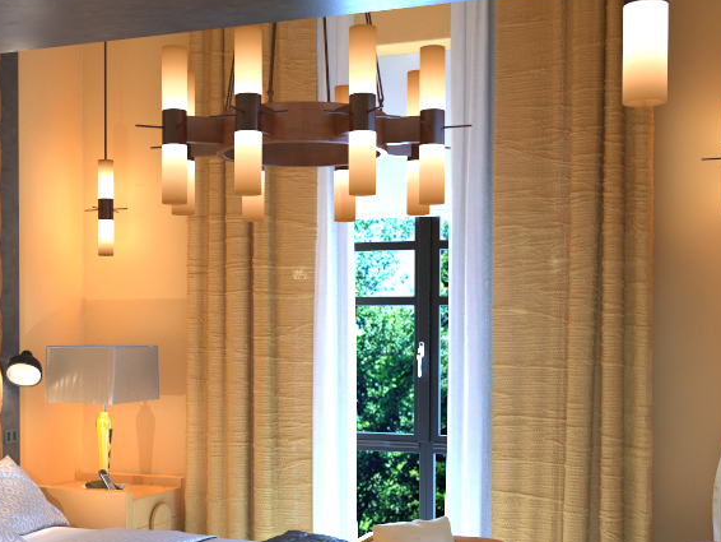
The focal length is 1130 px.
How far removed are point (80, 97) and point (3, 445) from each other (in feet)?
6.99

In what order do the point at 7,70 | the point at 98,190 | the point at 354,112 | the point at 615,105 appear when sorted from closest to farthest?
the point at 354,112
the point at 615,105
the point at 7,70
the point at 98,190

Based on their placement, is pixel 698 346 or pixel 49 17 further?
pixel 698 346

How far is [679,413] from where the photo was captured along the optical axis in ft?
18.0

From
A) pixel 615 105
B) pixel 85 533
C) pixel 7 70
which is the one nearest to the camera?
pixel 85 533

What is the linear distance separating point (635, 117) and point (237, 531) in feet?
9.43

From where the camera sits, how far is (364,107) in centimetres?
364

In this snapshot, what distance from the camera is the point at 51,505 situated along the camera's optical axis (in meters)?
5.46

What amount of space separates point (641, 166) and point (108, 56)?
307cm

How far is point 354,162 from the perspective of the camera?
3.64 meters

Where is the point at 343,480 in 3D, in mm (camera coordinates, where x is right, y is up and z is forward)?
(-89, -1099, 5894)

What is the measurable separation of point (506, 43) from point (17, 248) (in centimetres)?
269

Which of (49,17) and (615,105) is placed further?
(615,105)

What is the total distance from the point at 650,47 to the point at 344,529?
4007 millimetres

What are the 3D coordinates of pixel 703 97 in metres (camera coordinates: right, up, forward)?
(1.60, 0.80, 5.52)

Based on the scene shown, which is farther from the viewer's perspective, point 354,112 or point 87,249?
point 87,249

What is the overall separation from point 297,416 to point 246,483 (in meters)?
0.46

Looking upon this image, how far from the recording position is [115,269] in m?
6.47

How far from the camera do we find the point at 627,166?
5.47 m

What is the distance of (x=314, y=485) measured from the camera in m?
5.86

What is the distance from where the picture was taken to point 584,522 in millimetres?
5372

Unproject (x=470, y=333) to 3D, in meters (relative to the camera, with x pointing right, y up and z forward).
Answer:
(0.54, -0.31, 5.64)

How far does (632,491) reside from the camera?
5363 millimetres
